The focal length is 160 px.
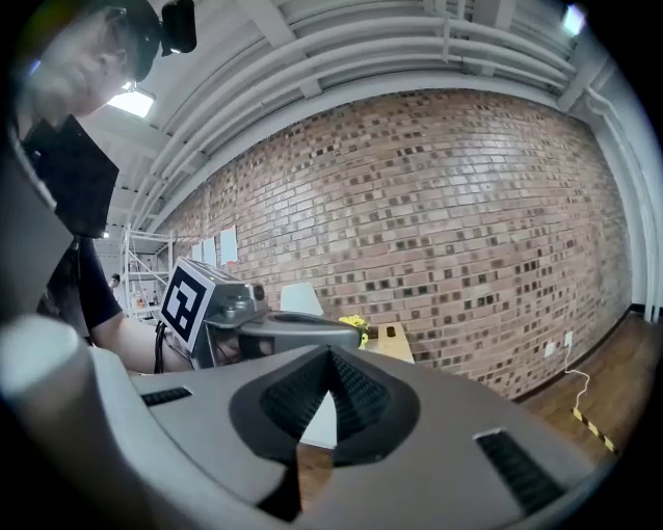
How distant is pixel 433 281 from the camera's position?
2.334 feet

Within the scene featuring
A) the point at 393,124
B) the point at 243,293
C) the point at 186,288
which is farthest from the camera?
the point at 393,124

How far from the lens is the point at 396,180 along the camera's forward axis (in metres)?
0.770

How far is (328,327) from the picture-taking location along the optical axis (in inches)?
5.13

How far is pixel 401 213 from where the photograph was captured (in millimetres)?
764

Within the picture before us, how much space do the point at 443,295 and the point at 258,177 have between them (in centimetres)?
146.9

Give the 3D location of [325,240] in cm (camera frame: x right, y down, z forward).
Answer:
(-3.3, -14.0, 88.8)

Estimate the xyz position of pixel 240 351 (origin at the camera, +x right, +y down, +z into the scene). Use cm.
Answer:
(-7.6, 7.3, 11.1)

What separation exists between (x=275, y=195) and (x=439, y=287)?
1.148m

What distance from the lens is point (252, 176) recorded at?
1.088m

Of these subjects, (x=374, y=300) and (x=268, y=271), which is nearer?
(x=374, y=300)

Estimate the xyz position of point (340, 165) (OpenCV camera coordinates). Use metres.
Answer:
(0.056, -0.612, 0.868)

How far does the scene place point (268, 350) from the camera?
0.113 meters

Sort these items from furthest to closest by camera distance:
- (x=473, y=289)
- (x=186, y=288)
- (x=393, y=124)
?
(x=393, y=124), (x=473, y=289), (x=186, y=288)

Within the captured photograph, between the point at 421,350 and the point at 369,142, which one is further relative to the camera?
the point at 369,142

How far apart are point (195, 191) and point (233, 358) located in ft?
7.187

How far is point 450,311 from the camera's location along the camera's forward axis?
0.679 meters

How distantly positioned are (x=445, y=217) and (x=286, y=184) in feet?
3.265

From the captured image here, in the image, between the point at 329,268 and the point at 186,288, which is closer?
the point at 186,288

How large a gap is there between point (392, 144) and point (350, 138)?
0.271m

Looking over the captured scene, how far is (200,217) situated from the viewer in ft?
4.315

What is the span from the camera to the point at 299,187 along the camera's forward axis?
0.948 metres

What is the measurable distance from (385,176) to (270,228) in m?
0.790
